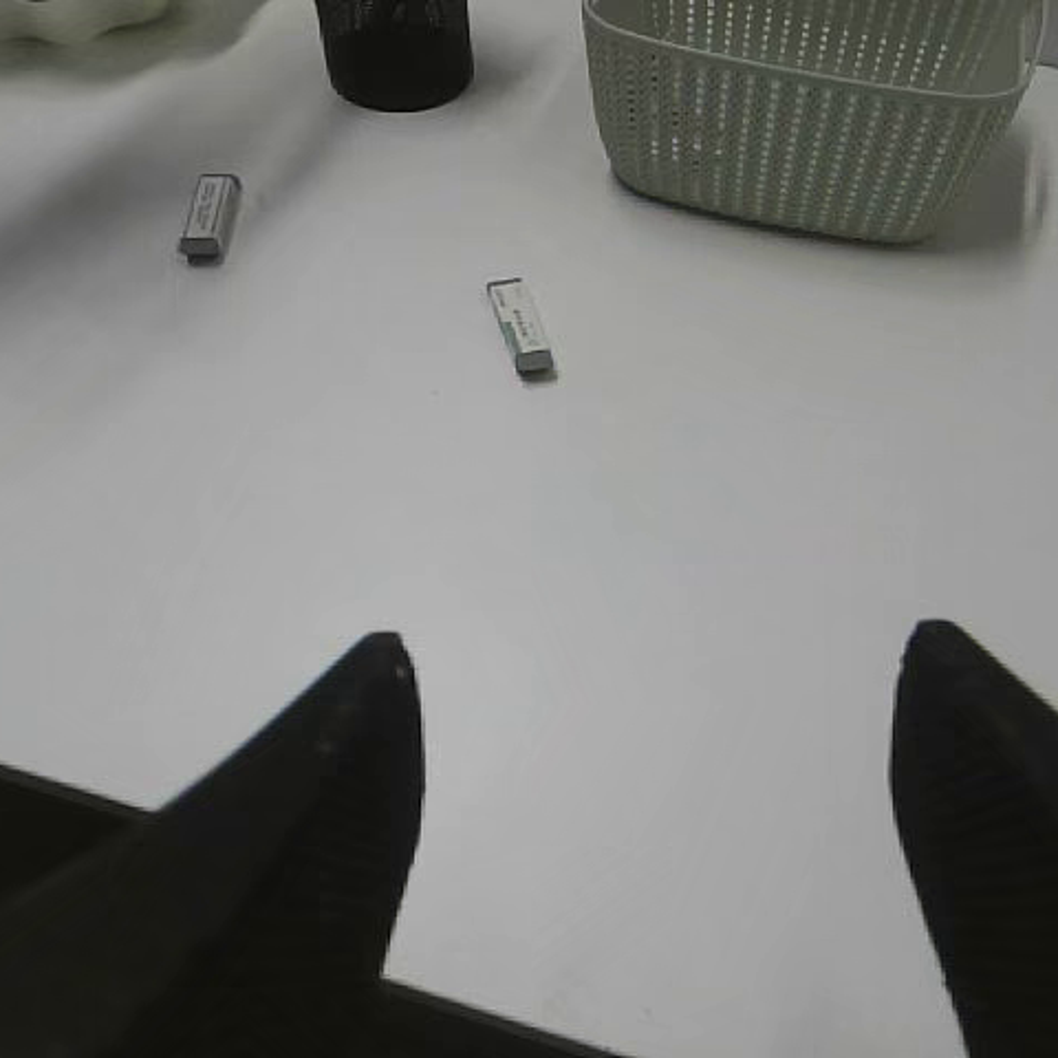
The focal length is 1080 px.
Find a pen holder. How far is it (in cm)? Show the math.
Location: (395, 54)
Opposite edges: (327, 56), (470, 56)
Size in the image = 470 - 327 = 143 px
Physical size ≈ 7.3 cm
Distance from the camera = focal length × physical size / size in the image = 1080 × 7.3 / 143 = 55.1 cm
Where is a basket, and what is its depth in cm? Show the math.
Location: (845, 120)
Opposite edges: (598, 121), (1010, 121)
Size in the image = 1010 - 598 = 412 px
Physical size ≈ 18.7 cm
Distance from the camera = focal length × physical size / size in the image = 1080 × 18.7 / 412 = 49.0 cm
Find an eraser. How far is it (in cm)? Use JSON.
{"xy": [203, 243], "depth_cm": 48.4}
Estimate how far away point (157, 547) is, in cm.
39.6
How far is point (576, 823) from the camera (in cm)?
34.4
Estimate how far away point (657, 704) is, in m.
0.371
